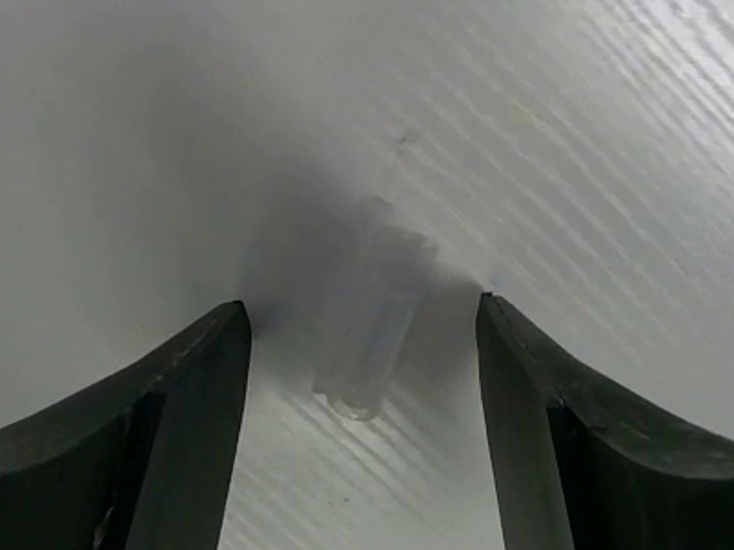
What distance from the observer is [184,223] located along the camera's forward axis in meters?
0.14

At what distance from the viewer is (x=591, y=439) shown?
0.253 ft

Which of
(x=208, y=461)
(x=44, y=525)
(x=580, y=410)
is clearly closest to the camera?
(x=44, y=525)

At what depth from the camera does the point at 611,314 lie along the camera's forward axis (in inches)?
5.95

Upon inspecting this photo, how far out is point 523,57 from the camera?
134 mm

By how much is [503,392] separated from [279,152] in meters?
0.06

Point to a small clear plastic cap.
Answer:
(374, 345)

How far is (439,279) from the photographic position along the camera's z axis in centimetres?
14.9

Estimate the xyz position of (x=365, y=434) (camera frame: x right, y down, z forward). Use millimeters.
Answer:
(0, 35, 161)

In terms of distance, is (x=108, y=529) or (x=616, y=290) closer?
(x=108, y=529)

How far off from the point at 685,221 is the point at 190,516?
0.354ft

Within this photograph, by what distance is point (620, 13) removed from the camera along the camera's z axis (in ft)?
0.43

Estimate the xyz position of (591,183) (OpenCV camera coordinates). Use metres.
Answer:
(0.045, -0.018, 0.142)

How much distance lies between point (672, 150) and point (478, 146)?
3.9cm

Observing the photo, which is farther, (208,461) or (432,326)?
(432,326)

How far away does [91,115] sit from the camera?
0.454 ft

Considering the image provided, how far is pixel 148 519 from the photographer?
0.290ft
